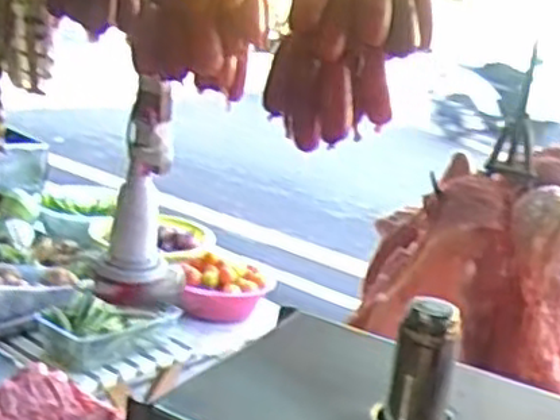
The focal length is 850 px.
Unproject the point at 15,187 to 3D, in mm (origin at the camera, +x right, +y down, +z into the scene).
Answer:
(-672, -59, 2206)

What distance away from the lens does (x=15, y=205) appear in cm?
208.2

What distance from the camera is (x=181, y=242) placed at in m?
1.959

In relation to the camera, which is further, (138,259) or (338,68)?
(138,259)

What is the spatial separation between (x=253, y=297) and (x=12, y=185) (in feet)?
2.500

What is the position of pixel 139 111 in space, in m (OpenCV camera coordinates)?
(-0.154, -0.108, 0.942)

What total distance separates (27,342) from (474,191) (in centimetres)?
125.5

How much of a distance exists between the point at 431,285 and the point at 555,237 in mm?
90

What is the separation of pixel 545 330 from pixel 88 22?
59.4cm

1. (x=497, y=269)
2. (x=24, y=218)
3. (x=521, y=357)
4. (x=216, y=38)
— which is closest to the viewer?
(x=521, y=357)

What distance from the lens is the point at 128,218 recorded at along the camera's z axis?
945 millimetres

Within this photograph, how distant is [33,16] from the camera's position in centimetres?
113.0

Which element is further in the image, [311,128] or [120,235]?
[120,235]

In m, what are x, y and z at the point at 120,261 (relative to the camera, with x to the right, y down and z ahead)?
(-0.173, 0.056, 0.945)

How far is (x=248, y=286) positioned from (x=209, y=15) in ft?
3.710

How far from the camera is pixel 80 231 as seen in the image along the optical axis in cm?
211.1

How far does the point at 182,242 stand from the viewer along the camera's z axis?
6.428ft

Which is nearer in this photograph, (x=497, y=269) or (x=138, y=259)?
(x=497, y=269)

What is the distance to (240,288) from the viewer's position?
184.7 cm

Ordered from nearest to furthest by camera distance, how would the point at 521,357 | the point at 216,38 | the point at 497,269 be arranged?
1. the point at 521,357
2. the point at 497,269
3. the point at 216,38

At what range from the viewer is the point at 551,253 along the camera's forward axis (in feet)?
1.865

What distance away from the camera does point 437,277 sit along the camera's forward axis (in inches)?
22.76

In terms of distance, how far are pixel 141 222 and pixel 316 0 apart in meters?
0.376
